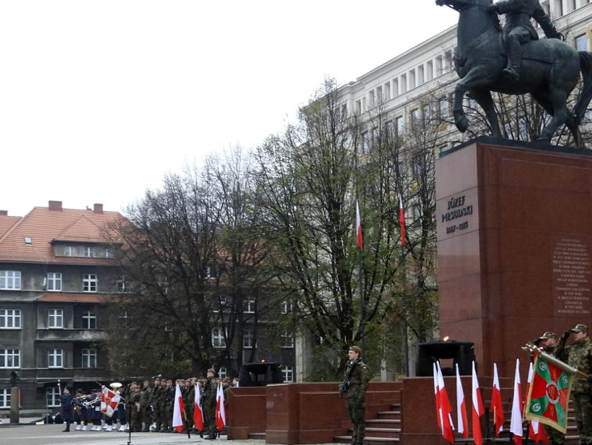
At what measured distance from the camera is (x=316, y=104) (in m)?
44.1

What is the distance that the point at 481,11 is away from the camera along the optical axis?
19.4 m

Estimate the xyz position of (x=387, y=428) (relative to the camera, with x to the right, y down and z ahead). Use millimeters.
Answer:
(1550, 3484, 19989)

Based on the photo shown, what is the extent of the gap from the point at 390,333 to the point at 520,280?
2601cm

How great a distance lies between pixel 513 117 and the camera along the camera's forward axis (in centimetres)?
3686

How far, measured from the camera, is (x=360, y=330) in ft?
128

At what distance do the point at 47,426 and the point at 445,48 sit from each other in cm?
2600

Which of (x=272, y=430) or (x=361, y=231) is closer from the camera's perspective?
(x=272, y=430)

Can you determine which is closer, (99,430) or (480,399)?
(480,399)

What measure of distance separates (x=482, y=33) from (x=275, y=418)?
808cm

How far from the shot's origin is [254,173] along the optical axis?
4574cm

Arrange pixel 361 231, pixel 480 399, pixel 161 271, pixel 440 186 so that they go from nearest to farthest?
pixel 480 399, pixel 440 186, pixel 361 231, pixel 161 271

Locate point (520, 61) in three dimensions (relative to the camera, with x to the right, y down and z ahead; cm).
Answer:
(372, -268, 1952)

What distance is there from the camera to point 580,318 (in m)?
18.2

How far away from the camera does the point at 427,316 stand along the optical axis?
136ft

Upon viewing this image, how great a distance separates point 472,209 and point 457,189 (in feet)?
2.06

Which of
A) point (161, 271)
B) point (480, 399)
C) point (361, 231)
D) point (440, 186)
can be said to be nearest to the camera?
point (480, 399)

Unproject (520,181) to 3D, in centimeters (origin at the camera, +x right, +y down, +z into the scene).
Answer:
(349, -64, 1828)

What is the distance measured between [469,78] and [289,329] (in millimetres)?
25527

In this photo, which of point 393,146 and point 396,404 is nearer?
point 396,404

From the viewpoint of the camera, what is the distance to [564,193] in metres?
18.7

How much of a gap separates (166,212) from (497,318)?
124 feet

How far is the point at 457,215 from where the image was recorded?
18676 millimetres
